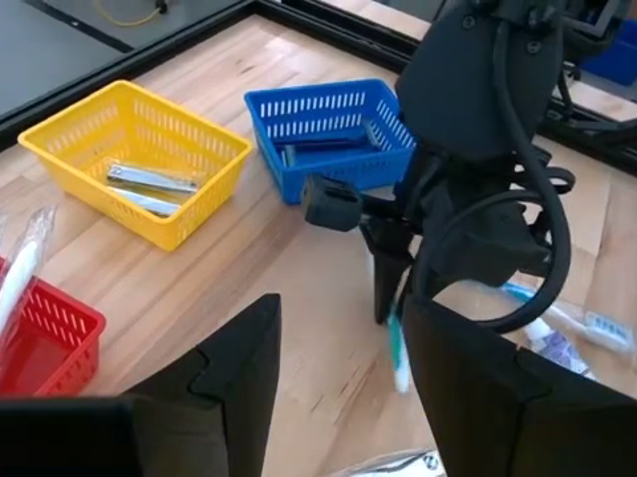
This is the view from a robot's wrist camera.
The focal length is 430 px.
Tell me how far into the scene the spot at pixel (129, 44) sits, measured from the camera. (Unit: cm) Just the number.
208.6
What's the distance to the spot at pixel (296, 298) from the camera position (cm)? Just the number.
34.4
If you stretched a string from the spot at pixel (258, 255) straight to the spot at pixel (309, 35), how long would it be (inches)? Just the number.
16.0
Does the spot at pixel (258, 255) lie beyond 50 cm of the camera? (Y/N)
N.
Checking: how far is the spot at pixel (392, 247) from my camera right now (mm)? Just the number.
296
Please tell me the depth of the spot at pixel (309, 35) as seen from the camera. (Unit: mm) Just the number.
623
